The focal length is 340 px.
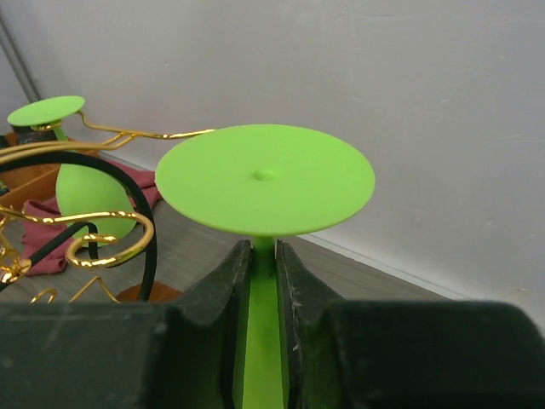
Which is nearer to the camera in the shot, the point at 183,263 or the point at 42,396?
the point at 42,396

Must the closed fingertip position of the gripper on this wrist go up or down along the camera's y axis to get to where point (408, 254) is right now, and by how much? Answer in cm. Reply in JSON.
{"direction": "down", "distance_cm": 4.9}

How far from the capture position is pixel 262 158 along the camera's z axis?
12.4 centimetres

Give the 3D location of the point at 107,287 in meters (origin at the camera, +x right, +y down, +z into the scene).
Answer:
(-0.235, 0.116, 0.488)

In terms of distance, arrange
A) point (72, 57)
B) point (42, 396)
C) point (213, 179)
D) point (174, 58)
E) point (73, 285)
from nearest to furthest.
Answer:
point (42, 396), point (213, 179), point (73, 285), point (174, 58), point (72, 57)

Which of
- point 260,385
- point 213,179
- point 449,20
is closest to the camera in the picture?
point 213,179

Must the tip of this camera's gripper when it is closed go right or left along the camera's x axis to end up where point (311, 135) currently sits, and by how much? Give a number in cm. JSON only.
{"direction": "right", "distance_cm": 2.0}

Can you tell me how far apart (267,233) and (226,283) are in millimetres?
18

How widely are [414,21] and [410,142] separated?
12.9cm

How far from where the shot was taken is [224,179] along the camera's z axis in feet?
0.371

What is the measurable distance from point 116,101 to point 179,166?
650 mm

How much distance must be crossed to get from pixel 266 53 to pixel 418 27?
0.186m

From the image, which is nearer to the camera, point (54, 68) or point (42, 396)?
point (42, 396)

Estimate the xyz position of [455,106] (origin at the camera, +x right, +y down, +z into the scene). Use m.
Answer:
(0.197, -0.106, 0.348)

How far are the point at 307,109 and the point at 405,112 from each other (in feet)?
0.414

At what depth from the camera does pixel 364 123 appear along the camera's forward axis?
415 mm

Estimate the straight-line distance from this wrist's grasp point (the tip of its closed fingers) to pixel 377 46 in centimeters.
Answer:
30.8

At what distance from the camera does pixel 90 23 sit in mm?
587

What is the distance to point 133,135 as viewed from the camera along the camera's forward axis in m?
0.316

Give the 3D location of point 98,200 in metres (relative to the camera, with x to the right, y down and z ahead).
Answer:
(-0.203, -0.009, 0.397)

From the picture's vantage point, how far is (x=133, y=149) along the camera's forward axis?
0.733 metres

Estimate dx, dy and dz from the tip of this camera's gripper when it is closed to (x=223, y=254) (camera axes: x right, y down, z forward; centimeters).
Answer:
(-6.8, 5.5, 38.3)

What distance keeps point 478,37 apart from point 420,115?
0.293 ft

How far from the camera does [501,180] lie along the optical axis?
363 millimetres

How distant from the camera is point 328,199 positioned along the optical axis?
105 mm

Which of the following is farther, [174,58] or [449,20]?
[174,58]

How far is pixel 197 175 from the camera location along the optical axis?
115 mm
